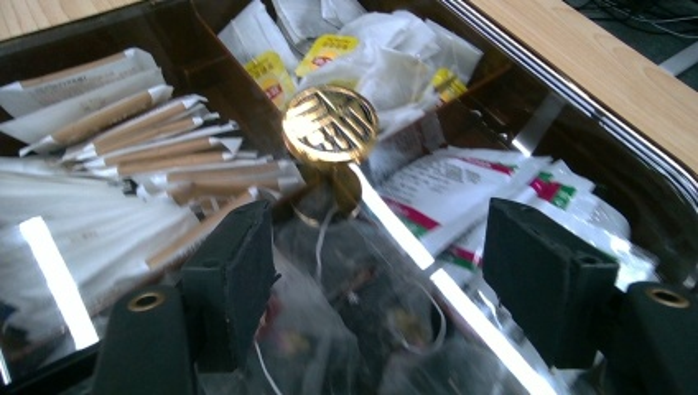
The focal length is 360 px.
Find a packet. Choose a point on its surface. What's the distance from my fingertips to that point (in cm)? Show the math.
Where the fingertips would meet: at (376, 224), depth: about 11.2 cm
Packet: at (27, 94), depth: about 15.7 cm
Forward = object depth - fingertip depth = 15.7 - 11.2 = 4.5 cm
Right of the fingertips: about -15.0 cm
Down from the fingertips: about -5.4 cm
Straight-line distance = sqrt(forward^2 + right^2 + down^2) = sqrt(4.5^2 + (-15.0)^2 + (-5.4)^2) = 16.6 cm
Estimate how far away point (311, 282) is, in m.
0.123
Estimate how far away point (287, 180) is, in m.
0.144
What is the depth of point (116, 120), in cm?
16.8
